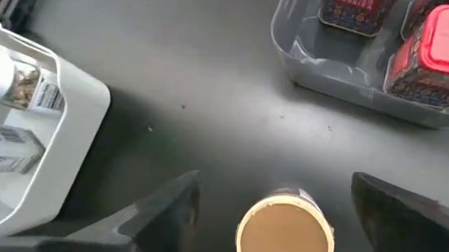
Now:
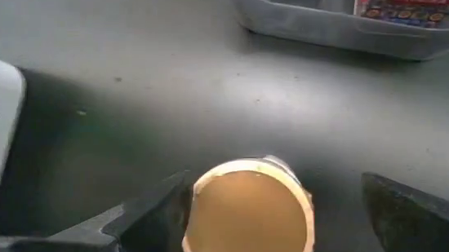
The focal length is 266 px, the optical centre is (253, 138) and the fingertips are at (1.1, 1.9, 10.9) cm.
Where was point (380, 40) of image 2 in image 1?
[401, 109]
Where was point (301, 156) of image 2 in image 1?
[327, 194]
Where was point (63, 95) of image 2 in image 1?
[137, 113]
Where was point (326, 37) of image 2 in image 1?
[358, 100]
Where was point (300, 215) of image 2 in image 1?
[324, 243]
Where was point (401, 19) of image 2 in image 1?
[422, 95]
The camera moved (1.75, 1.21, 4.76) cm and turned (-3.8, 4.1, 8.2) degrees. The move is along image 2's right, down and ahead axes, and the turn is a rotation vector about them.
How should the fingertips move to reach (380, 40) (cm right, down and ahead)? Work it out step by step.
Same point in image 1: (401, 109)
Lens distortion: small
Corrected for the turn = (401, 109) rotated by (3.8, -4.1, -8.2) degrees = (372, 73)
Disparity in y = 73 - 40 = 33 px
Pixels from centre = 73 - 138 = -65 px
Depth = (focal length * move down - pixels from centre * move ahead) / disparity = (266 * 1.21 - (-65) * 4.76) / 33 = (321.86 - (-309.4)) / 33 = 631.26 / 33 = 19.1 cm
Right of the camera = (x - centre x) * depth / focal length = (380 - 253) * 19.1 / 266 = 9.1 cm
Down from the camera = (y - centre y) * depth / focal length = (40 - 138) * 19.1 / 266 = -7.0 cm
Offset = (right, down, depth) - fingertips = (9.1, -7.0, 19.1) - (1.1, 1.9, 10.9) = (8.0, -8.9, 8.2) cm
If I closed now, would that point be between the fingertips? no
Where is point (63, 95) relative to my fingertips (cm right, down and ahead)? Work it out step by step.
Same point in image 1: (137, 113)
Lens distortion: small
Corrected for the turn = (137, 113) rotated by (3.8, -4.1, -8.2) degrees = (109, 113)
Disparity in x = 109 - 63 = 46 px
Pixels from centre = 109 - 253 = -144 px
Depth = (focal length * move right - pixels from centre * move ahead) / disparity = (266 * 1.75 - (-144) * 4.76) / 46 = (465.5 - (-685.44)) / 46 = 1150.94 / 46 = 25.0 cm
Right of the camera ≈ -18.1 cm
Down from the camera ≈ -4.0 cm
Offset = (right, down, depth) - fingertips = (-18.1, -4.0, 25.0) - (1.1, 1.9, 10.9) = (-19.2, -5.9, 14.1) cm
If I closed now, would that point be between the fingertips? no
